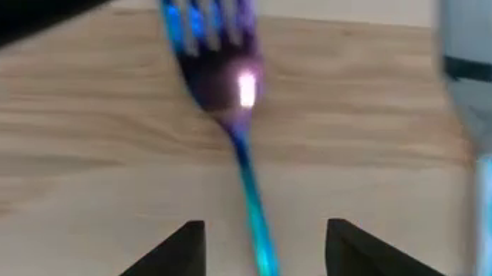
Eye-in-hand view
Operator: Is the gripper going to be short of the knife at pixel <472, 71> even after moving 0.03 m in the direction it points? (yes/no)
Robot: yes
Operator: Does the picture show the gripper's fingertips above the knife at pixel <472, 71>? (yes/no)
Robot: no
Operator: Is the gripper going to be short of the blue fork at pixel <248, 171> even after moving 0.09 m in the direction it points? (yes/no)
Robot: no
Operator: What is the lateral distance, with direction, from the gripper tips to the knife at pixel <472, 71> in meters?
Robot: right by 0.07 m
